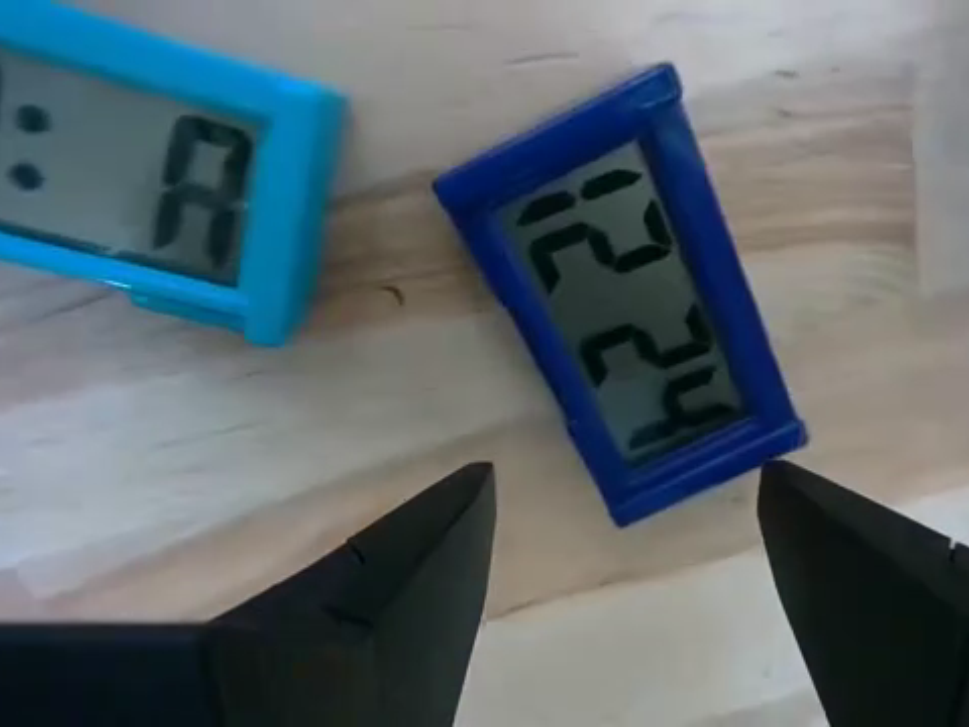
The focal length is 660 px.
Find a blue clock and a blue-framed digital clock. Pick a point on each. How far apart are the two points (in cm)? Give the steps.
Blue clock: pixel (130, 154), depth ≈ 8.0 cm
Blue-framed digital clock: pixel (582, 209), depth ≈ 9.5 cm
Offset in the image plane ≈ 5.6 cm
Depth offset = 9.5 − 8.0 = 1.5 cm
Straight-line distance = √(offset in the image plane² + depth offset²) = √(5.6² + 1.5²) = 5.8 cm
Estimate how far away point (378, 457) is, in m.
0.11
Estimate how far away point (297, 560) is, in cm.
12.0
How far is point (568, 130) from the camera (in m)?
0.09
